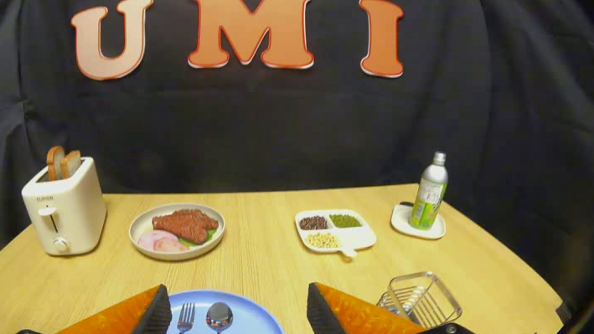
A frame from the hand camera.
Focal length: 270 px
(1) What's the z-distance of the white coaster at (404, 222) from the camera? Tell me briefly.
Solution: Somewhere near 23.6 inches.
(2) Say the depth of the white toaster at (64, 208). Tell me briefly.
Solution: The depth is 12.9 inches.
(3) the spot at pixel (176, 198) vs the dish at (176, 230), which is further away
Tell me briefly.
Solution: That's the spot at pixel (176, 198).
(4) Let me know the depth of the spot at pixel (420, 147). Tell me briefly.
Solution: Approximately 36.2 inches.
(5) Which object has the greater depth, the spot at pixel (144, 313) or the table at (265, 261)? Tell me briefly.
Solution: Farther: the table at (265, 261)
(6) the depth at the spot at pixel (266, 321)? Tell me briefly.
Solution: Somewhere near 11.5 inches.
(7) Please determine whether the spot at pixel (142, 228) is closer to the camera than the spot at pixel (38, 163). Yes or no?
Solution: yes
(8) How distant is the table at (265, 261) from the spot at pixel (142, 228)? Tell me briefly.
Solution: About 10.3 inches.
